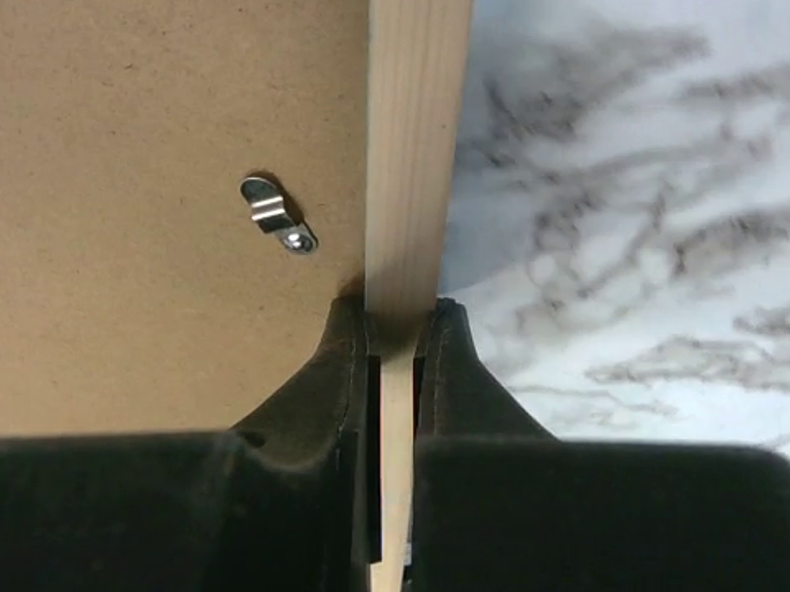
For alignment with the small metal clip, the direction of travel is left.
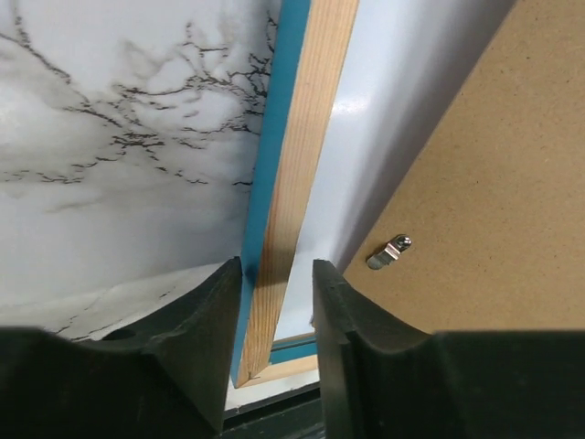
For alignment with the small metal clip, the direction of travel is right.
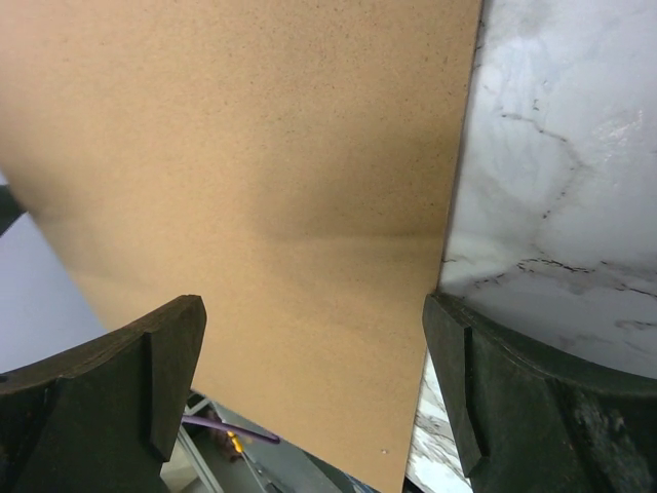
For alignment with the brown backing sheet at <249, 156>, the direction of travel is left.
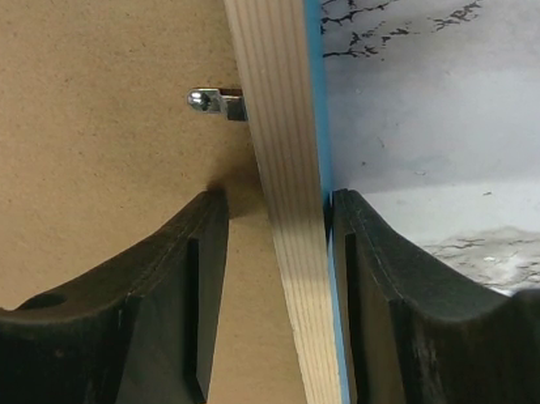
For alignment with the small metal clip at <205, 98>, the direction of travel is left.
